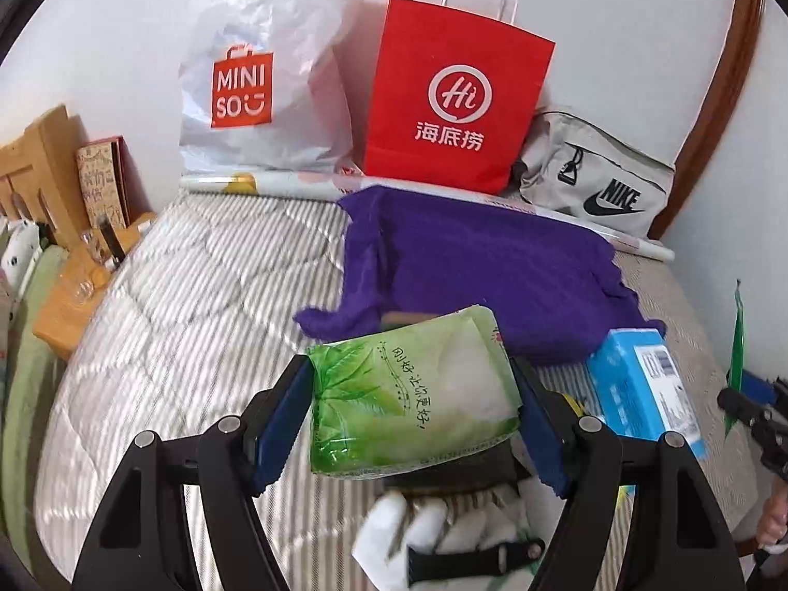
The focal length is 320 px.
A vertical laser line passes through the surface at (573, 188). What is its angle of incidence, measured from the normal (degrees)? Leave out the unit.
75
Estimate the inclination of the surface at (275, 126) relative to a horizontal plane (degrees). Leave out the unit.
84
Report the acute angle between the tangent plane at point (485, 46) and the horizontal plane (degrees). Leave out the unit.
88
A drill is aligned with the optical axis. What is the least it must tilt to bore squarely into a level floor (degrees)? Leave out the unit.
42
